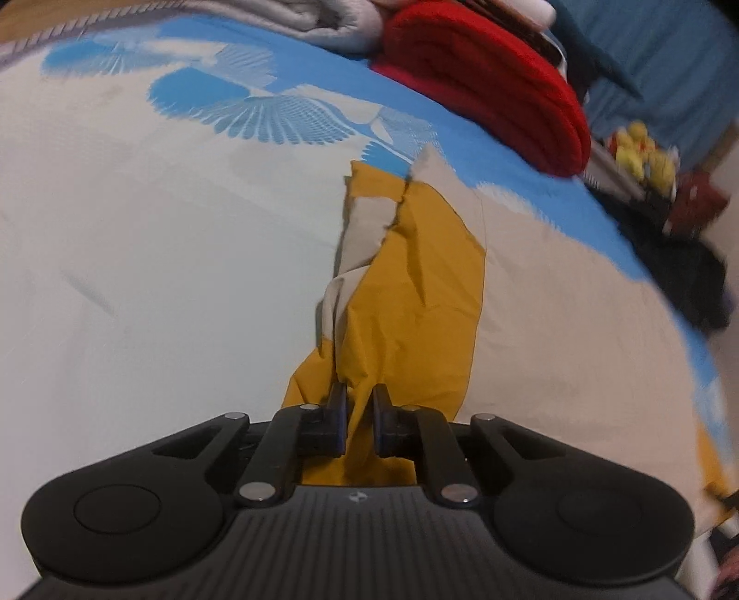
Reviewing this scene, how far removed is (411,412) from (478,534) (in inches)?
2.29

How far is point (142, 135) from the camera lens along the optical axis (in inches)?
9.42

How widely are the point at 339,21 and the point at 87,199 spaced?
2.170 feet

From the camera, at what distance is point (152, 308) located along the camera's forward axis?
166 mm

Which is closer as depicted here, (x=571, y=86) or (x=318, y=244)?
(x=318, y=244)

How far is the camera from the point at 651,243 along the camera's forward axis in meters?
0.803

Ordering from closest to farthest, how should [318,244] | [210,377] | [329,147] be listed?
[210,377], [318,244], [329,147]

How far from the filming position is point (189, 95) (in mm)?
306

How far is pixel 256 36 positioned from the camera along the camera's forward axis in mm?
529

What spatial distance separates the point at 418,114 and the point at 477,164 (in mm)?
150

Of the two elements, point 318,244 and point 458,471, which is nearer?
point 458,471

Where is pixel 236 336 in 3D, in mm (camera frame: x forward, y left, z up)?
(179, 69, -15)

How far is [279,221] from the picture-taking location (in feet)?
0.800

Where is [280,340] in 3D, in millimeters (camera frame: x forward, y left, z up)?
(189, 46, -17)

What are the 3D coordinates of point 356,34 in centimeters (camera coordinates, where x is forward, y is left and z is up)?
(56.3, 1.3, 58.7)

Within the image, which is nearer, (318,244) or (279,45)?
(318,244)

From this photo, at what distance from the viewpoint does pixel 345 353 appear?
155 millimetres

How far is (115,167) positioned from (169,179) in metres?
0.053

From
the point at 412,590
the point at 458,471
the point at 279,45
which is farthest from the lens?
the point at 279,45

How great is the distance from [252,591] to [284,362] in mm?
150

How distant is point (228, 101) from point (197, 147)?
0.392 ft

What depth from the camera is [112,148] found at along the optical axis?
21.6 centimetres

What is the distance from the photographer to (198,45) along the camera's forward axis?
415 mm
